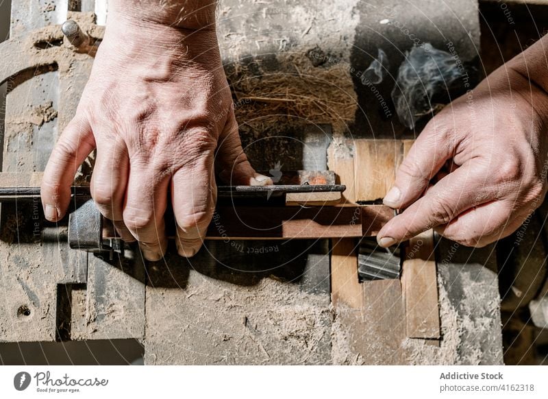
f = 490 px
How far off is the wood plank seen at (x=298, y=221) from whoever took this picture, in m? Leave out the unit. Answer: 0.346
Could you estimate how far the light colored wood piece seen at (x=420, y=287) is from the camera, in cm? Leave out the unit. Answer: 36.7
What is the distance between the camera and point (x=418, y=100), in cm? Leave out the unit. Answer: 38.5
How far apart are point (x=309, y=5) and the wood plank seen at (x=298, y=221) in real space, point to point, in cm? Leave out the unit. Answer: 17.3
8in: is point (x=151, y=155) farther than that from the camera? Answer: Yep
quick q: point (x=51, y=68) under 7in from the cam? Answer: Nope
